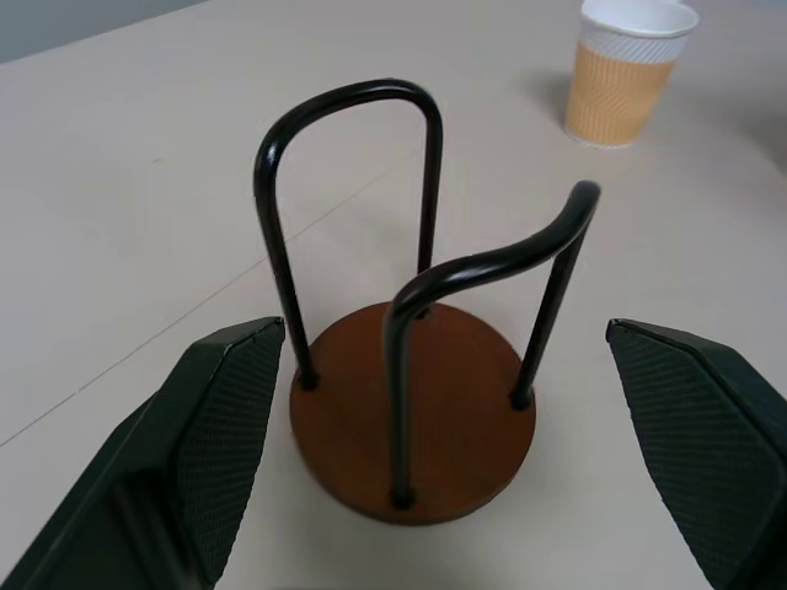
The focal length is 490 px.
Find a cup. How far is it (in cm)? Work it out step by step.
Position in the image: (632, 39)
Edge pixels: (574, 64), (667, 78)
Size in pixels = √((667 − 574)² + (78 − 64)²) = 94 px
True size ≈ 5.9 cm
Depth = focal length × true size ÷ size in pixels = 490 × 5.9 ÷ 94 = 30.8 cm
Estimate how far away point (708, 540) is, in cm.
7.1
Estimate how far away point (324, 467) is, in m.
0.177
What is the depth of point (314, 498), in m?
0.175
